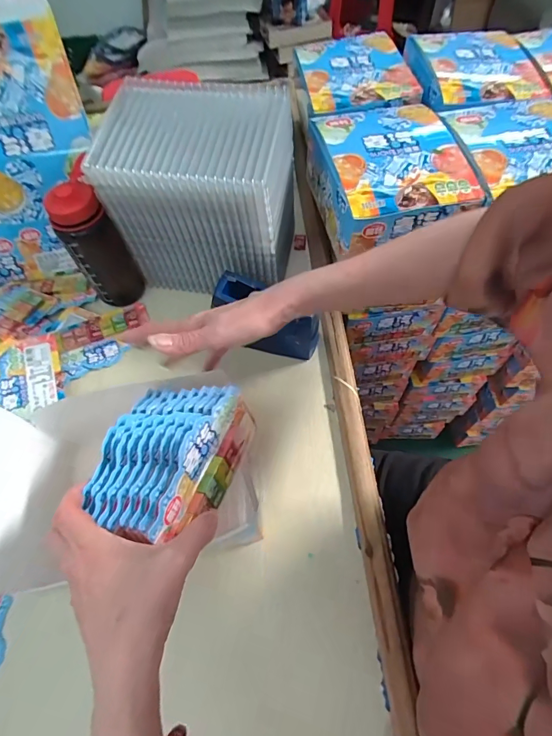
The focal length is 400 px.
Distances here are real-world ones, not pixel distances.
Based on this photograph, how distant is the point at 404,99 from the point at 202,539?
0.593 m

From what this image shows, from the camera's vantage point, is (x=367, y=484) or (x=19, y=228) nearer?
(x=367, y=484)

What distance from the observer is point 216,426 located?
1.098 feet

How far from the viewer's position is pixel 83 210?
0.439 m

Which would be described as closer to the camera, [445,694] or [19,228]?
[445,694]

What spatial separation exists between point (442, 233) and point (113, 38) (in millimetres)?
2166

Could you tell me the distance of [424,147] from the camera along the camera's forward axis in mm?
465

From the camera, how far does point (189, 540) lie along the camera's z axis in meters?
0.274

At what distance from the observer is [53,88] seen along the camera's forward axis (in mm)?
477

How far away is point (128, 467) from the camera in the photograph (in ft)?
1.021

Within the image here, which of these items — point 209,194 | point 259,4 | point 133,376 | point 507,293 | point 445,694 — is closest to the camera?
point 445,694

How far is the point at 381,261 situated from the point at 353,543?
283 mm

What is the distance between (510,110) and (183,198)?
1.415ft

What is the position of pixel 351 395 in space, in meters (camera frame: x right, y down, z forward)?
(0.091, 0.033, 0.479)

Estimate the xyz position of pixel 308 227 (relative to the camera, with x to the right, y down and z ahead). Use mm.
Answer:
(54, -230, 649)

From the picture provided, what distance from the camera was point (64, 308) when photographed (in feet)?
1.862

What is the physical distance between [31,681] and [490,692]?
0.468 meters

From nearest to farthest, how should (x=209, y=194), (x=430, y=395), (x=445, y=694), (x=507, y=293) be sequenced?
(x=445, y=694) < (x=507, y=293) < (x=209, y=194) < (x=430, y=395)

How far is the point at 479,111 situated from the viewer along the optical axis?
1.685 feet

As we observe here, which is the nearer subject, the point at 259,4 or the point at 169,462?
the point at 169,462

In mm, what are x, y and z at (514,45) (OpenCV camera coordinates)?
(349, -472, 581)

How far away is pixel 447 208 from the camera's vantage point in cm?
44.0

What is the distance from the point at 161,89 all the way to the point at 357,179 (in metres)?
0.253
